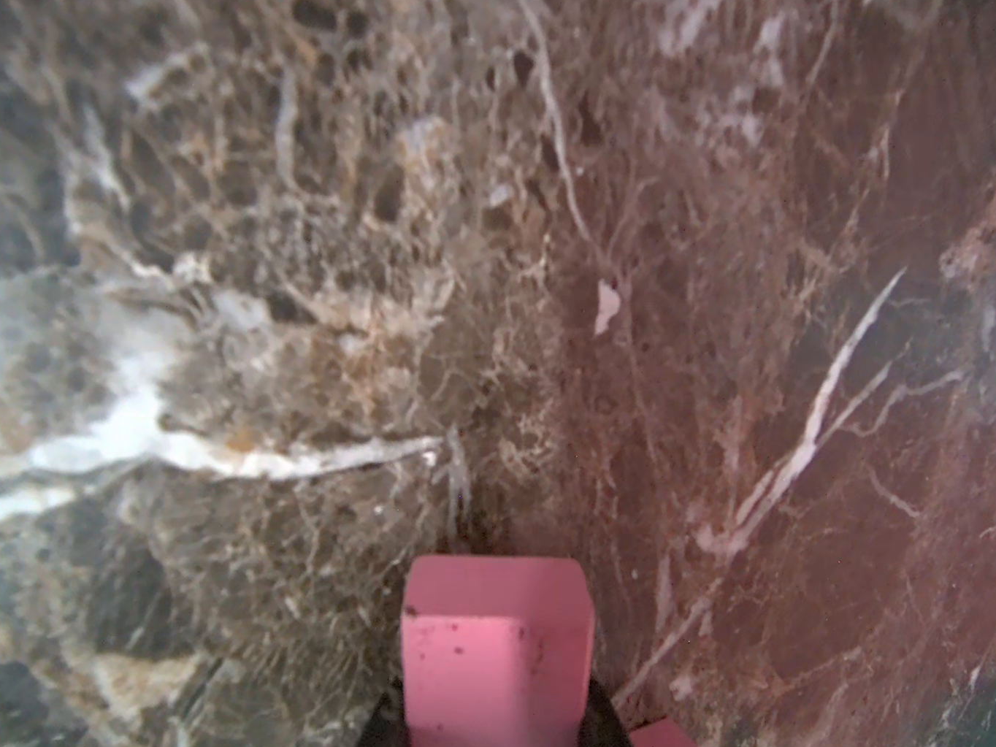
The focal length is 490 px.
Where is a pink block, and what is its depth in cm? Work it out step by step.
Location: (499, 616)
Edge pixels: (404, 702), (585, 702)
Size in the image = 585 - 404 = 181 px
Actual size ≈ 2.9 cm
Depth = focal length × actual size / size in the image = 490 × 2.9 / 181 = 7.9 cm
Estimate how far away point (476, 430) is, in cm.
9.2
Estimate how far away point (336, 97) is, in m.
0.071
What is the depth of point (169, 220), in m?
0.067
